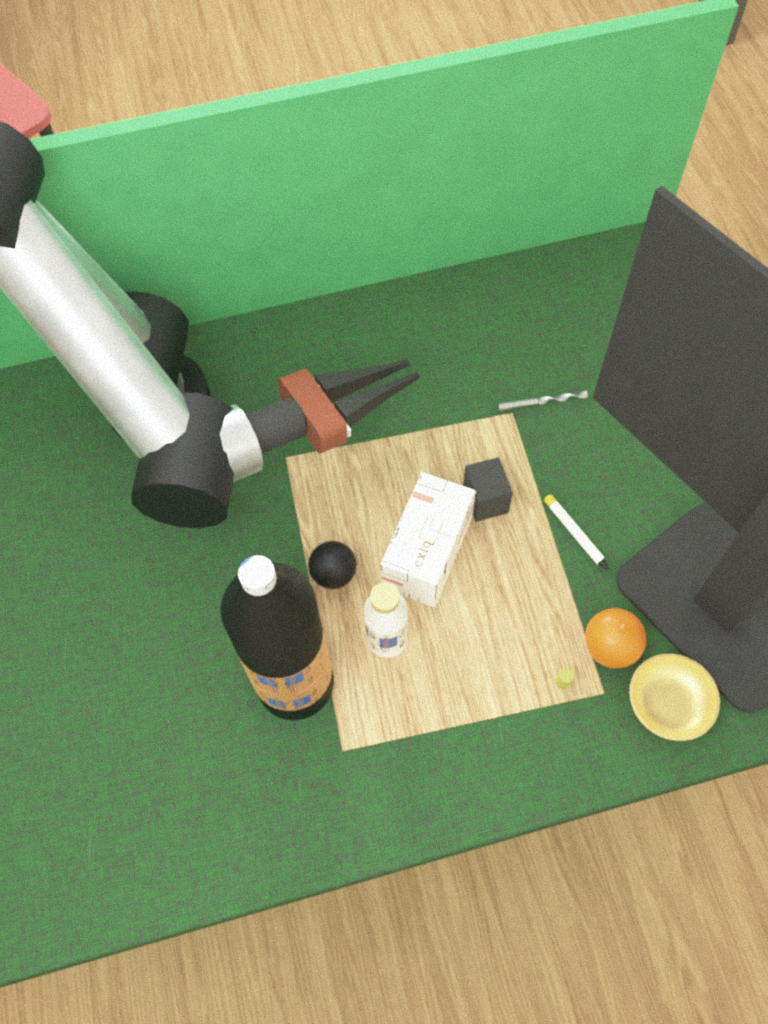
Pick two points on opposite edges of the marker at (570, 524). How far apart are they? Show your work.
Physical size ≈ 11.6 cm
Edge pixels: (547, 496), (608, 570)
Size in pixels = √((608 - 547)² + (570 - 496)²) = 96 px
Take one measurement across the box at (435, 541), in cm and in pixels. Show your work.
Physical size ≈ 7.3 cm
Edge pixels: (398, 526), (457, 550)
Size in pixels = √((457 - 398)² + (550 - 526)²) = 64 px
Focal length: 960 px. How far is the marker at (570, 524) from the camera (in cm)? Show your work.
Depth = focal length · physical size / size in pixels = 960 · 11.6 / 96 = 116.0 cm
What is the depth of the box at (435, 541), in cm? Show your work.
Depth = focal length · physical size / size in pixels = 960 · 7.3 / 64 = 109.5 cm
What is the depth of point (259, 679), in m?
0.946
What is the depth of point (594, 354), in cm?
128.2
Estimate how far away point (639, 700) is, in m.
1.059
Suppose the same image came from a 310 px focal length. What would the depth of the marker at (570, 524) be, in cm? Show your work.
Depth = focal length · physical size / size in pixels = 310 · 11.6 / 96 = 37.5 cm
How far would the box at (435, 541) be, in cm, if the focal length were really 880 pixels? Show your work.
Depth = focal length · physical size / size in pixels = 880 · 7.3 / 64 = 100.4 cm
